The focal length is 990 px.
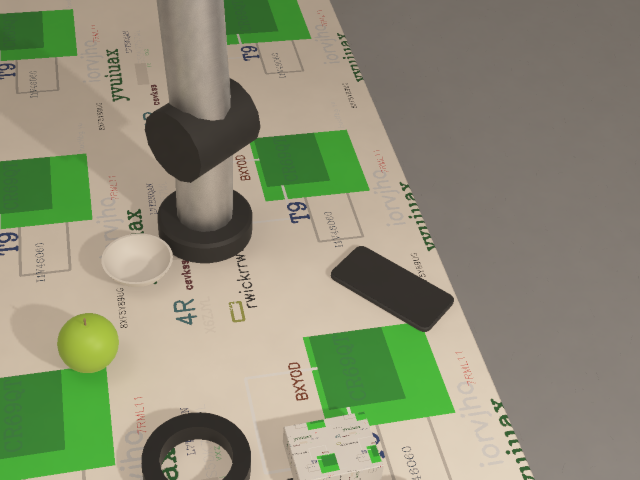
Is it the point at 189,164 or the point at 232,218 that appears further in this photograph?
the point at 232,218

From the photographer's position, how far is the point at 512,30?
2950 millimetres

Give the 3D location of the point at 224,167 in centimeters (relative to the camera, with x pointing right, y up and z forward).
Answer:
(-11.5, 8.7, 118.9)

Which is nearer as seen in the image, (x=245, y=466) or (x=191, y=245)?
(x=245, y=466)

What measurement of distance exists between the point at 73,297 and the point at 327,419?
0.359 m

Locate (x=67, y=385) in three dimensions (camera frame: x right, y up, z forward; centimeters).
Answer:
(-28.4, -16.3, 111.0)

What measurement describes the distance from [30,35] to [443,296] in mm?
820

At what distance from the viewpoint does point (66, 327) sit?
1096 millimetres

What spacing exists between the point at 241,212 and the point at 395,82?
1531 millimetres

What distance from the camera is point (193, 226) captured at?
4.083ft

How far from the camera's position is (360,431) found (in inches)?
41.60

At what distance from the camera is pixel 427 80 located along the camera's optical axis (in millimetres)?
2739

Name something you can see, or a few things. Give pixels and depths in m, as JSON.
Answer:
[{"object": "phone", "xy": [392, 288], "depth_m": 1.236}]

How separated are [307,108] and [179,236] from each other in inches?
14.26

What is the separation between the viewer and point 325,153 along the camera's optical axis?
142.8cm

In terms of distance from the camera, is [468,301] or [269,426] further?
[468,301]

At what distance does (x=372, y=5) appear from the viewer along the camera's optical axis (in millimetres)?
2999

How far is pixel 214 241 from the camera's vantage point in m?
1.237
